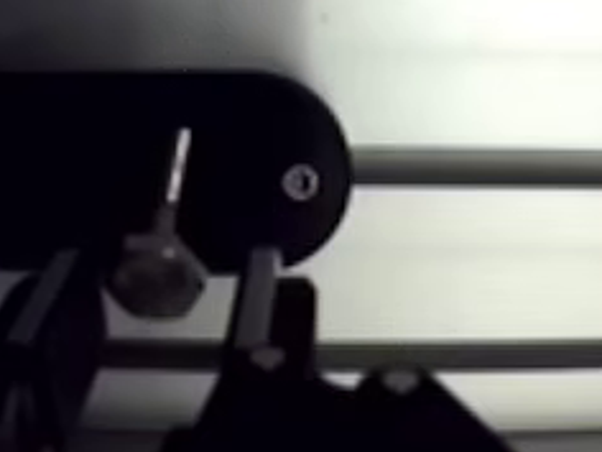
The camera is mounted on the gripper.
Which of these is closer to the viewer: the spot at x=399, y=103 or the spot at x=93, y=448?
spot at x=399, y=103

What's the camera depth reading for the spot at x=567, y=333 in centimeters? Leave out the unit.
23.6

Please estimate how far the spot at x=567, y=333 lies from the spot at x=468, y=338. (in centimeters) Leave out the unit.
2.5

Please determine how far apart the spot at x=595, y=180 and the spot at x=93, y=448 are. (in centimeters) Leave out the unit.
14.4

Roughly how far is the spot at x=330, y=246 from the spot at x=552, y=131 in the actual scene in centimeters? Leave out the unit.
5.8

